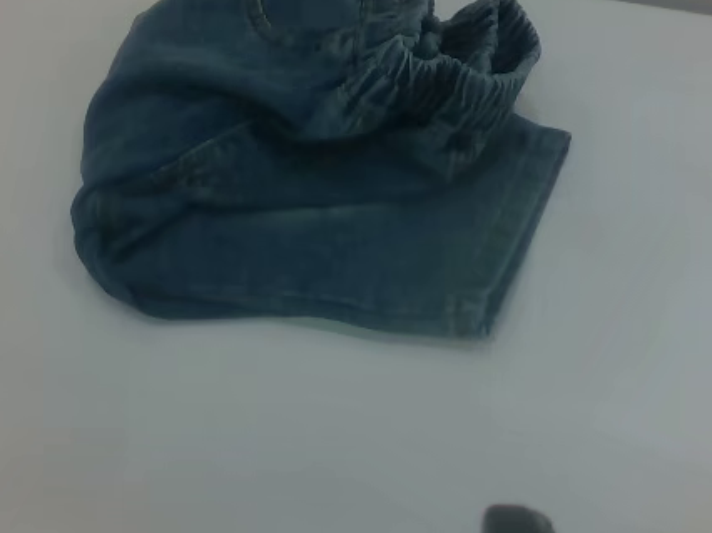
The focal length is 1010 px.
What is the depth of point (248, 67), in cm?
60.4
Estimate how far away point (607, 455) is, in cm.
50.1
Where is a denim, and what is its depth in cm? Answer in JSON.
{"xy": [306, 147], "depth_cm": 59.4}
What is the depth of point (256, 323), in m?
0.552
